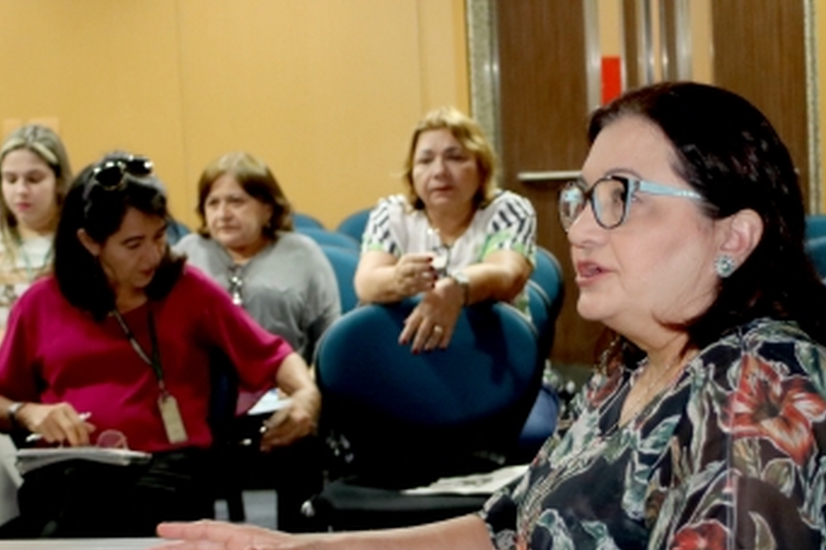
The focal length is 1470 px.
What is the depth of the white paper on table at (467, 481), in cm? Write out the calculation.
Opposite edges: (403, 492), (527, 469)
Real span ≈ 29.9 cm
Span in the image = sqrt((527 - 403)^2 + (492 - 469)^2) = 126 px
Distance = focal length * real span / span in the image = 1470 * 29.9 / 126 = 348.8 cm
